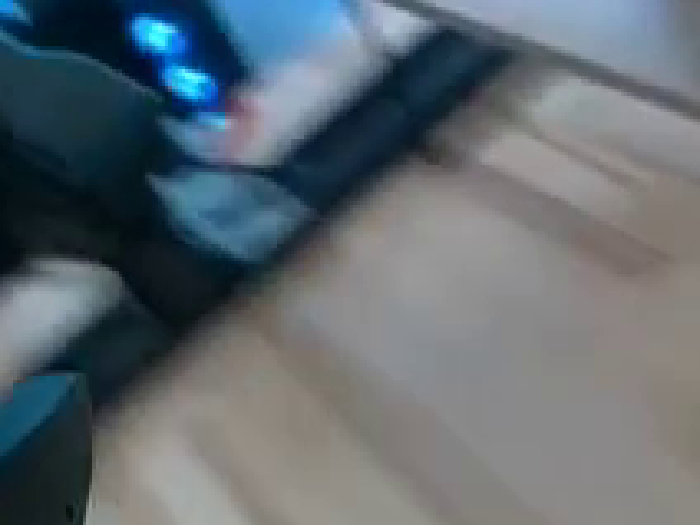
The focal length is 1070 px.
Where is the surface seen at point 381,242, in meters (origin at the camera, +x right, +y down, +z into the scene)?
(0.019, -0.012, 0.639)

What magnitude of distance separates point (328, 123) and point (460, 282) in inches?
7.49

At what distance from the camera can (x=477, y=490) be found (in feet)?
1.606

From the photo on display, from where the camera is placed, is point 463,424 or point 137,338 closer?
point 463,424

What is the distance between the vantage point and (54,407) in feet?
0.319

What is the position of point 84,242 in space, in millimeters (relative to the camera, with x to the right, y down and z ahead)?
(-141, -11, 579)

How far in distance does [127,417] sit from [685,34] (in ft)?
1.270

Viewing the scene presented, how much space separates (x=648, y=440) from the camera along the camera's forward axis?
0.465 m

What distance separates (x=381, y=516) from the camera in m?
0.504

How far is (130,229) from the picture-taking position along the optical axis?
0.594 meters

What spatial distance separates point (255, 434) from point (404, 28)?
33.0 cm

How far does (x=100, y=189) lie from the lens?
562 mm

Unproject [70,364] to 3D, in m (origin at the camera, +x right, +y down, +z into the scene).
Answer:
(-0.170, 0.063, 0.666)

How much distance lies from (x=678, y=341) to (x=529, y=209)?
136mm

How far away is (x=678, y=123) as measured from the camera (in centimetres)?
59.2

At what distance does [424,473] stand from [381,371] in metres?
0.075

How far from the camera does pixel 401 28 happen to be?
0.766 m

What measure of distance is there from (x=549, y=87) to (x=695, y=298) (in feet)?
0.683

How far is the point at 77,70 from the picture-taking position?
1.919 ft
